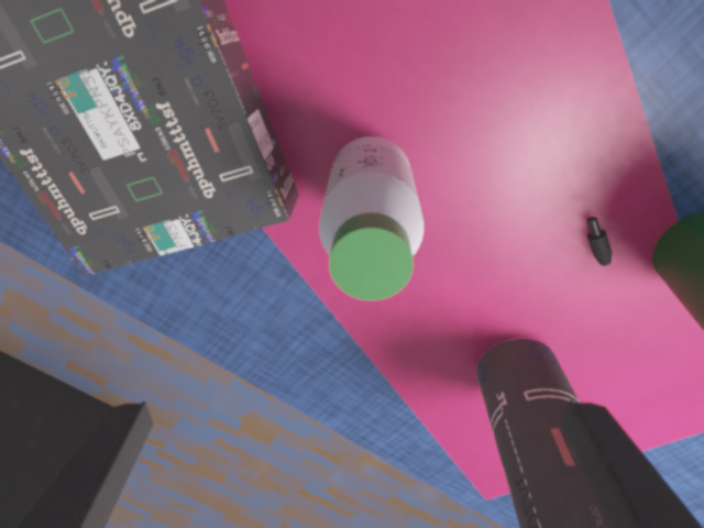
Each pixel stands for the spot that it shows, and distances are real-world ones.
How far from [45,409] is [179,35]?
168.6 cm

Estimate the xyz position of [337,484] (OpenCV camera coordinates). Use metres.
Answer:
(-0.061, 0.900, 1.797)

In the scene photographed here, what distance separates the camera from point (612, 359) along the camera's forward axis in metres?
0.30

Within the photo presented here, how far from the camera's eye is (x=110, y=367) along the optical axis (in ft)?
4.95

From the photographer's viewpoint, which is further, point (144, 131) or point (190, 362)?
point (190, 362)

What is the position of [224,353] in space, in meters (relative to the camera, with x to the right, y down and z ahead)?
(-0.089, 0.063, 0.307)

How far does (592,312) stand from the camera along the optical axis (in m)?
0.28

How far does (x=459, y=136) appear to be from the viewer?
0.23 m

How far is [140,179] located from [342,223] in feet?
0.35

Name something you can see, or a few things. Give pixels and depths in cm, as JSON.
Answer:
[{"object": "box", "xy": [136, 127], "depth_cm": 19.3}, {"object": "plug", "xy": [598, 242], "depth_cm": 24.2}, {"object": "can", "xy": [536, 436], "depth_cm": 22.5}, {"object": "bottle", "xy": [371, 219], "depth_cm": 15.5}]

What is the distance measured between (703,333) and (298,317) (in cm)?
26.1

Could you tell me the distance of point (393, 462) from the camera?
0.36 metres

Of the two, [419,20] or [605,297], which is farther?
[605,297]

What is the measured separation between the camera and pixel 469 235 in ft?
0.83

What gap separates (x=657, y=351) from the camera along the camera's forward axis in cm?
29.2

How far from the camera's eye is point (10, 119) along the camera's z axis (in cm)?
19.4

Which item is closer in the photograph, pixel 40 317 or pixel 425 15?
pixel 425 15

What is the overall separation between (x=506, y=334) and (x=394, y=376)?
8.2cm
